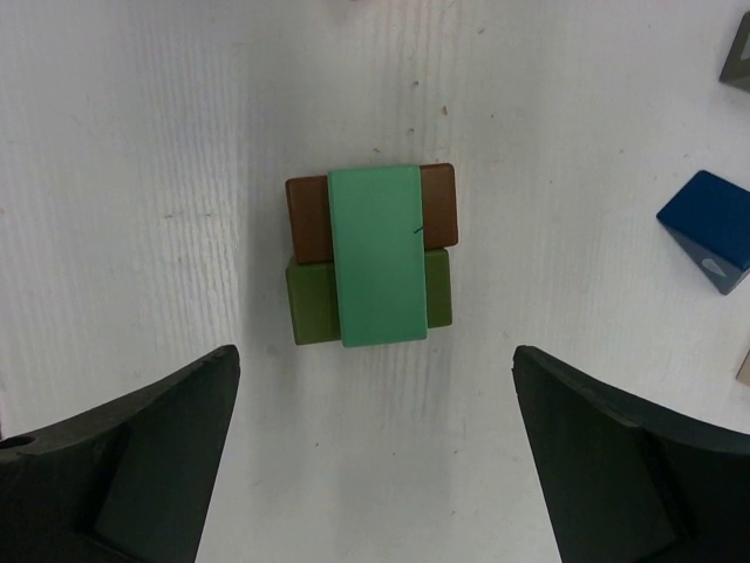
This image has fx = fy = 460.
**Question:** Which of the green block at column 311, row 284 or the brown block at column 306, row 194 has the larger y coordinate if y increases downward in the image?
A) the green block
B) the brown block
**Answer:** A)

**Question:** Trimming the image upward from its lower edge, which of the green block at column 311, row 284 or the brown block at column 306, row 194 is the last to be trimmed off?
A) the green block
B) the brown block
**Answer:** B)

